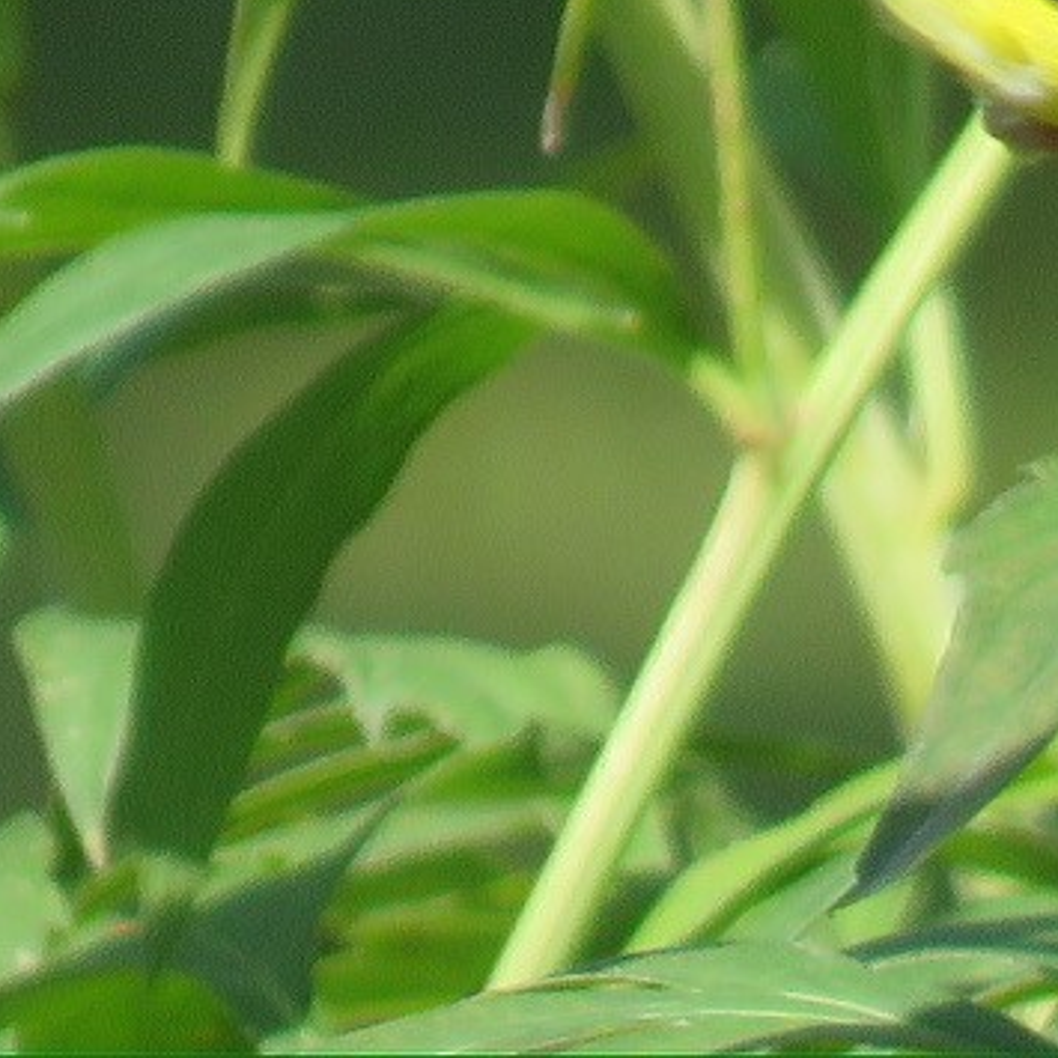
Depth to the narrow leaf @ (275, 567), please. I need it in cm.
Around 50.5 centimeters.
